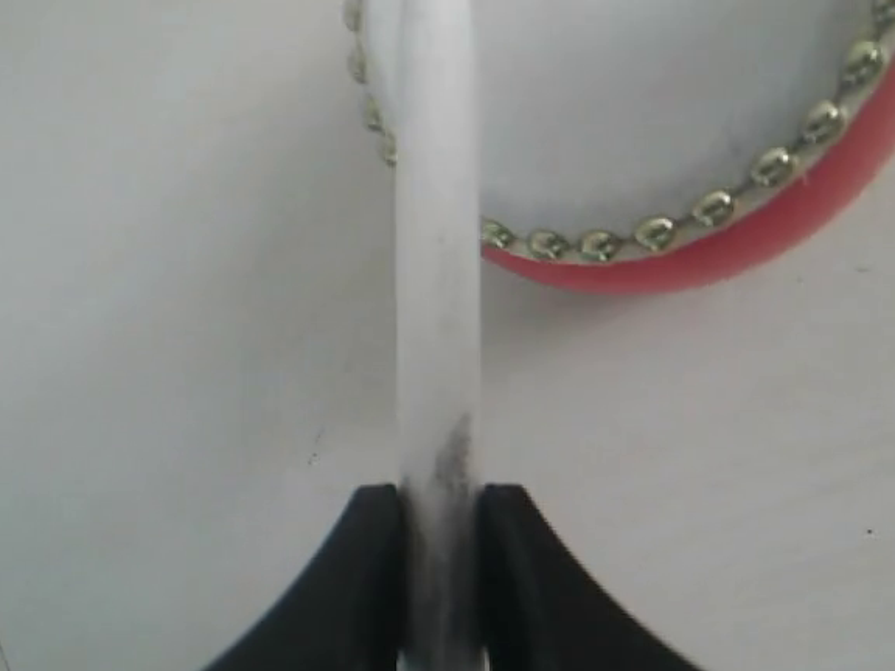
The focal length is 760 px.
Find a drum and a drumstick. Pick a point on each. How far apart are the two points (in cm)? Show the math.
Drum: at (672, 140), depth ≈ 15.1 cm
Drumstick: at (437, 112), depth ≈ 11.6 cm
Offset in the image plane ≈ 4.6 cm
Depth offset = 15.1 - 11.6 = 3.5 cm
Distance = sqrt(offset in the image plane^2 + depth offset^2) = sqrt(4.6^2 + 3.5^2) = 5.8 cm
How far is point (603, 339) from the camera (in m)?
0.265
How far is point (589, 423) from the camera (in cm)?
26.9
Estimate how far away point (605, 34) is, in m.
0.155
